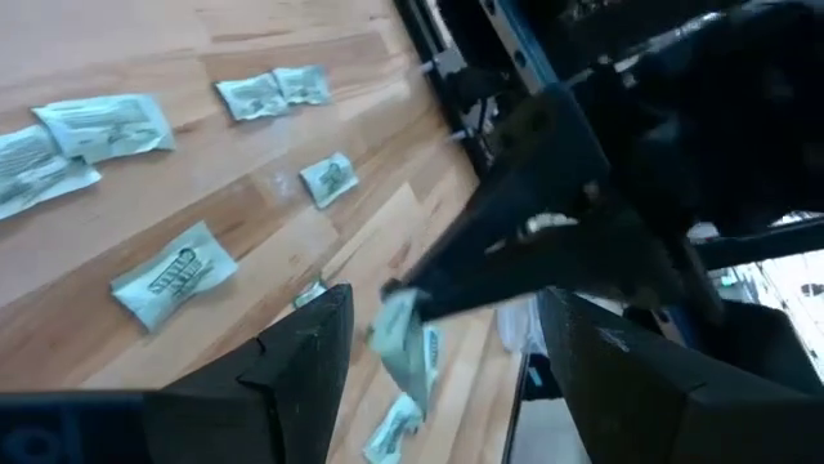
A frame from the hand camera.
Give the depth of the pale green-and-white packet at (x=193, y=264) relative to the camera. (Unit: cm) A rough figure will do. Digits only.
23

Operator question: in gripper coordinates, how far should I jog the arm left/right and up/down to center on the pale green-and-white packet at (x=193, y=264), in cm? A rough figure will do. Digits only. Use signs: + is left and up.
(13, -4)

